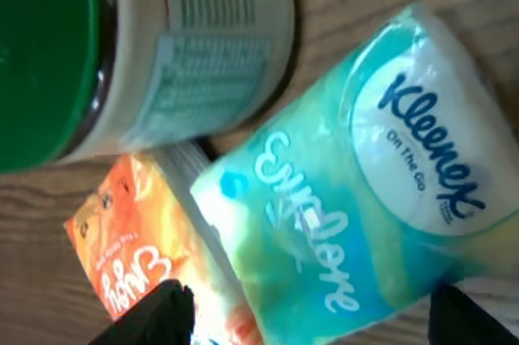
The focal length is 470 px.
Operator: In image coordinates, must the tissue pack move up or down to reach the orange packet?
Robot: Down.
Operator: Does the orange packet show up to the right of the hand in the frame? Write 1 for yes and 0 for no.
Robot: 0
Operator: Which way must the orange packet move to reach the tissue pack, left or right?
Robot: Right.
